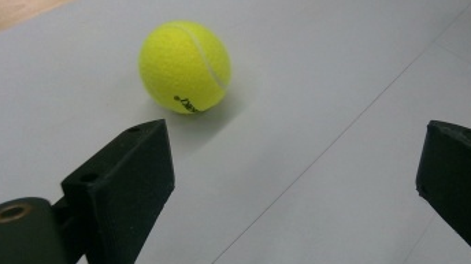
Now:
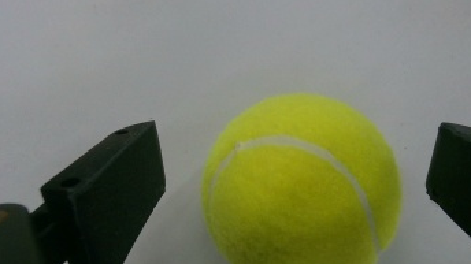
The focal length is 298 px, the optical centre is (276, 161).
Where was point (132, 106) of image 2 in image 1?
[112, 65]
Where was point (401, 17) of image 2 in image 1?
[259, 24]
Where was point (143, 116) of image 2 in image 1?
[118, 69]
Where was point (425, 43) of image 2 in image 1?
[271, 33]
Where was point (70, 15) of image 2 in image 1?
[85, 32]
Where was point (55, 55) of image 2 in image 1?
[75, 47]
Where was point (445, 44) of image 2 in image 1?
[283, 33]
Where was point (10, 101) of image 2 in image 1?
[49, 66]
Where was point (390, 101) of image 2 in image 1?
[251, 57]
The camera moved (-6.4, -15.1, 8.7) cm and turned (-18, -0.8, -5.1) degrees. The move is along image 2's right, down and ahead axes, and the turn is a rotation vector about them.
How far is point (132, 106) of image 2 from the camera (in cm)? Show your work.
Match in image 1: (112, 65)
Lens distortion: small
Without the rotation = (112, 65) rotated by (18, 0.8, 5.1) degrees = (103, -71)
Parallax in y = -71 - 106 = -177 px
Pixels from centre = -71 - 161 = -232 px
Depth = (focal length · move down - pixels from centre · move ahead) / parallax = (298 · (-15.1) - (-232) · 8.7) / (-177) = (-4499.8 - (-2018.4)) / (-177) = -2481.4 / (-177) = 14.0 cm
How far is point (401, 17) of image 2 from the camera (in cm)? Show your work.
Match in image 1: (259, 24)
Lens distortion: small
Without the rotation = (259, 24) rotated by (18, 0.8, 5.1) degrees = (280, -115)
Parallax in y = -115 - 17 = -132 px
Pixels from centre = -115 - 161 = -276 px
Depth = (focal length · move down - pixels from centre · move ahead) / parallax = (298 · (-15.1) - (-276) · 8.7) / (-132) = (-4499.8 - (-2401.2)) / (-132) = -2098.6 / (-132) = 15.9 cm
